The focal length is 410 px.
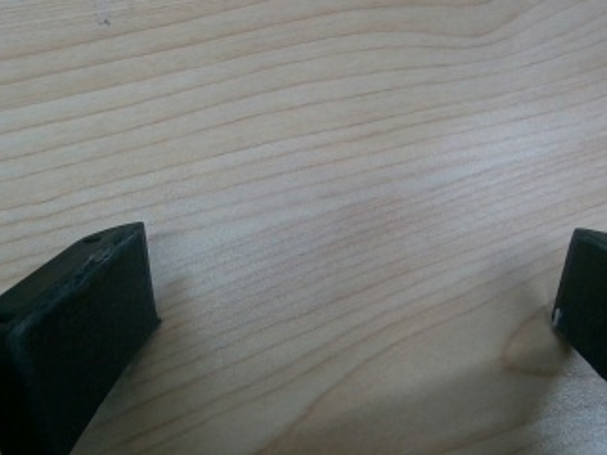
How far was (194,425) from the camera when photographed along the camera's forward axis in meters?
0.088

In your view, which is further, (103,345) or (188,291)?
(188,291)

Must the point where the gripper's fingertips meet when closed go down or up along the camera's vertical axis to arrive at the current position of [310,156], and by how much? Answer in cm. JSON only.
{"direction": "up", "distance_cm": 2.7}

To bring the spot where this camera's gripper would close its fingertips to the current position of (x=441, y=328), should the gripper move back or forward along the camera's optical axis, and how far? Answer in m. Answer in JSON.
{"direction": "back", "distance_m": 0.017}

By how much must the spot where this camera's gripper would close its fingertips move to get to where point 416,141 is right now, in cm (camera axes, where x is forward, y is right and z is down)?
(0.4, 2.0, -3.2)

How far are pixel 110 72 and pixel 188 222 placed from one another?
0.194 feet

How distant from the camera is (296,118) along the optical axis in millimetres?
121

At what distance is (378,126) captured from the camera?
0.120 m

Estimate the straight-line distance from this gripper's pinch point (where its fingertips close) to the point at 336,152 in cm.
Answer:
2.9

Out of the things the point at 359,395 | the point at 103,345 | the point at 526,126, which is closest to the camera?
the point at 103,345

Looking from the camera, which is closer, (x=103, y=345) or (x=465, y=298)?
(x=103, y=345)

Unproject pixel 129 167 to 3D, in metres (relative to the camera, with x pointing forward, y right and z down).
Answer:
(0.114, -0.048, -0.016)

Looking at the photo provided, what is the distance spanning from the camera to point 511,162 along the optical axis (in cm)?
11.4

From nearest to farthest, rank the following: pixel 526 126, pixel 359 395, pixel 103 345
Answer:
pixel 103 345
pixel 359 395
pixel 526 126

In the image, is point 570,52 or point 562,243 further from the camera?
point 570,52

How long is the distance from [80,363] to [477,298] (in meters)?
0.084

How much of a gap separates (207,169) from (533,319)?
0.091 meters

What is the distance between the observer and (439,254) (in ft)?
0.339

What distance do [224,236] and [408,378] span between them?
56 millimetres

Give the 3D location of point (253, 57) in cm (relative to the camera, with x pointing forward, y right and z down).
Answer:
(13.1, -1.6, -5.4)

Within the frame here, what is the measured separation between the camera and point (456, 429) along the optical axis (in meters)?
0.087

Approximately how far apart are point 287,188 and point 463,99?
61 mm

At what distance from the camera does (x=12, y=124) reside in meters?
0.121

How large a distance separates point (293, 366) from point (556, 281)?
68 millimetres

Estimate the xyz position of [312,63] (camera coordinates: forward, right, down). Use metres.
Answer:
(0.130, 0.003, -0.052)

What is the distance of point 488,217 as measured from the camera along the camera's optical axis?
107 mm

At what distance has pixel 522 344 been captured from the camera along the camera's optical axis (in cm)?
9.4
